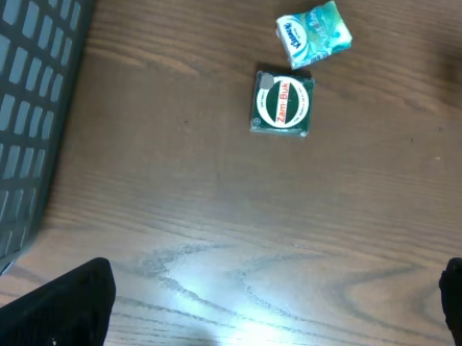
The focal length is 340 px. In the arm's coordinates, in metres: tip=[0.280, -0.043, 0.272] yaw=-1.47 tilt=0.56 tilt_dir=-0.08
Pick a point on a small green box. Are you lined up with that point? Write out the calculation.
Small green box: pixel (285, 91)
Spot straight below the gripper: (245, 213)
Gap right in the image ≈ 0.039 m
Gap up in the image ≈ 0.133 m
Image right, in the arm's axes = (cos(yaw), sin(yaw)) = (cos(-1.47), sin(-1.47)) = (0.101, -0.995)
Image up, in the arm's axes = (-sin(yaw), cos(yaw)) = (0.995, 0.101)
Move = gap right * image right + gap up * image up = 0.039 * (0.101, -0.995) + 0.133 * (0.995, 0.101) = (0.136, -0.025) m
Target = tip + move = (0.280, -0.043) + (0.136, -0.025) = (0.416, -0.068) m
Distance to move = sqrt(0.136^2 + (-0.025)^2) = 0.138 m
Lined up (within 0.02 m)? 0.138 >= 0.02, so no
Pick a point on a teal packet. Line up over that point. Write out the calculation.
Teal packet: pixel (312, 31)
Spot straight below the gripper: (245, 213)
Gap right in the image ≈ 0.065 m
Gap up in the image ≈ 0.194 m
Image right, in the arm's axes = (cos(yaw), sin(yaw)) = (cos(-1.47), sin(-1.47)) = (0.101, -0.995)
Image up, in the arm's axes = (-sin(yaw), cos(yaw)) = (0.995, 0.101)
Move = gap right * image right + gap up * image up = 0.065 * (0.101, -0.995) + 0.194 * (0.995, 0.101) = (0.200, -0.045) m
Target = tip + move = (0.280, -0.043) + (0.200, -0.045) = (0.480, -0.088) m
Distance to move = sqrt(0.200^2 + (-0.045)^2) = 0.205 m
Lined up to begin with (within 0.02 m)? 0.205 >= 0.02, so no
